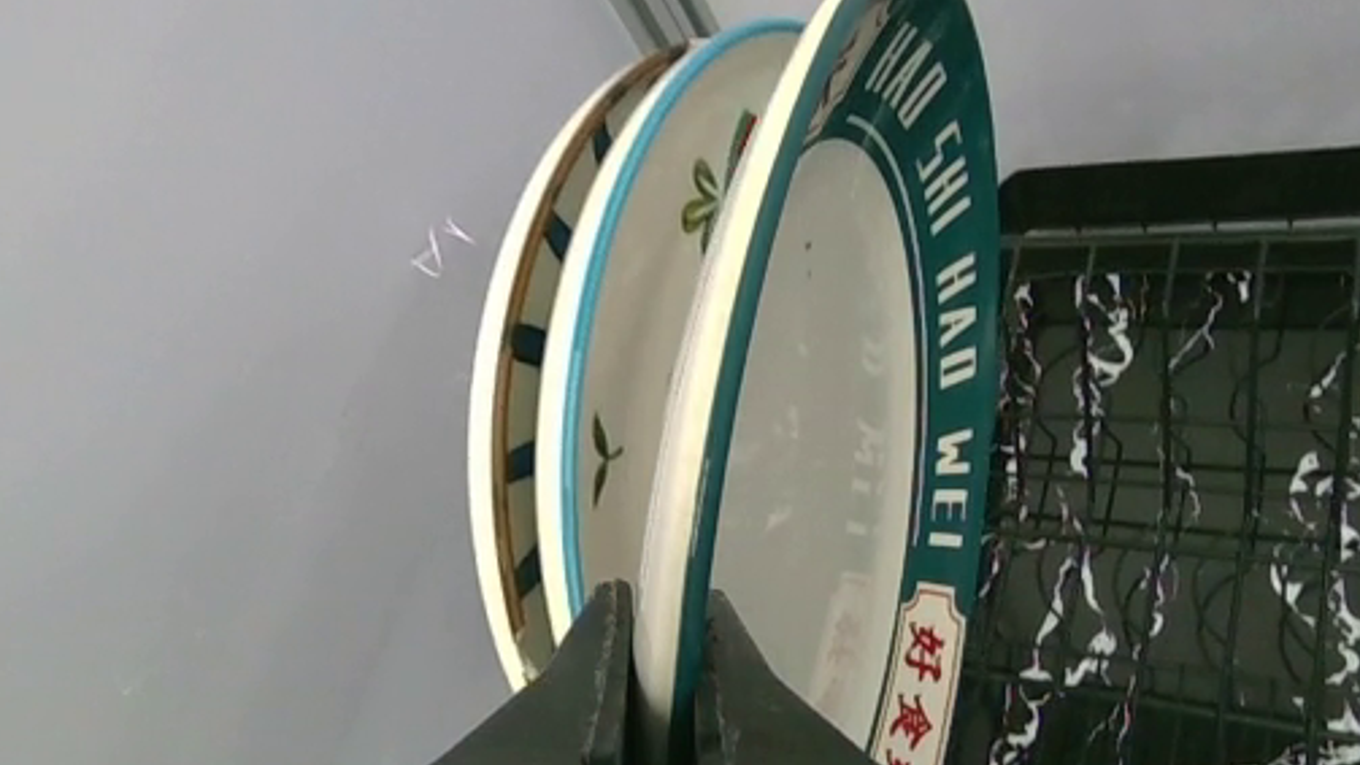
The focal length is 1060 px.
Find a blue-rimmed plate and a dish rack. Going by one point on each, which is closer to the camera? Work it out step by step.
Blue-rimmed plate: pixel (647, 220), depth ~ 20.7 cm
Dish rack: pixel (1266, 552), depth ~ 49.7 cm
Comparison: 20.7 < 49.7
Closer to the camera: blue-rimmed plate
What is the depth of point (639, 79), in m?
0.225
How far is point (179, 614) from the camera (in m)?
0.344
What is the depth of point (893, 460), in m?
0.255
